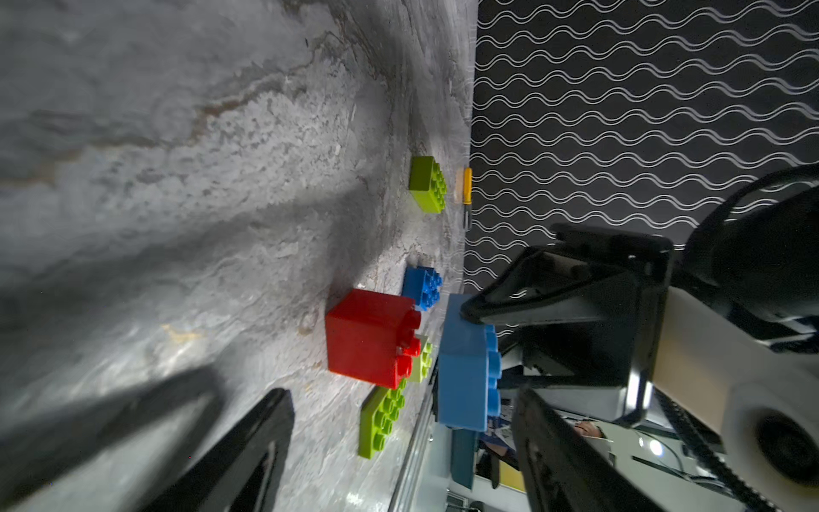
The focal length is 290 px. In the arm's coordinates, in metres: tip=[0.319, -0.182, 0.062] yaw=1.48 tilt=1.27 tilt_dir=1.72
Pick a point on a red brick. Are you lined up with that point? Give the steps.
Red brick: at (367, 337)
Spot straight below the gripper: (272, 371)
Gap right in the image ≈ 0.037 m
Gap up in the image ≈ -0.004 m
Image right, in the arm's axes = (cos(yaw), sin(yaw)) = (cos(1.48), sin(1.48)) = (0.091, 0.996)
Image up, in the arm's axes = (-sin(yaw), cos(yaw)) = (-0.996, 0.091)
Move = gap right · image right + gap up · image up = 0.037 · (0.091, 0.996) + (-0.004) · (-0.996, 0.091) = (0.007, 0.036) m
Target = tip + move = (0.319, -0.182) + (0.007, 0.036) = (0.326, -0.146) m
Distance to move = √(0.007² + 0.036²) = 0.037 m
Lined up (within 0.02 m)? 0.037 ≥ 0.02, so no
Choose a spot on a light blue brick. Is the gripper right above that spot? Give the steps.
Light blue brick: at (463, 369)
Spot straight below the gripper: (272, 371)
Gap right in the image ≈ 0.037 m
Gap up in the image ≈ -0.010 m
Image right, in the arm's axes = (cos(yaw), sin(yaw)) = (cos(1.48), sin(1.48)) = (0.091, 0.996)
Image up, in the arm's axes = (-sin(yaw), cos(yaw)) = (-0.996, 0.091)
Move = gap right · image right + gap up · image up = 0.037 · (0.091, 0.996) + (-0.010) · (-0.996, 0.091) = (0.013, 0.036) m
Target = tip + move = (0.319, -0.182) + (0.013, 0.036) = (0.332, -0.146) m
Distance to move = √(0.013² + 0.036²) = 0.038 m
Lined up (within 0.02 m)? 0.038 ≥ 0.02, so no
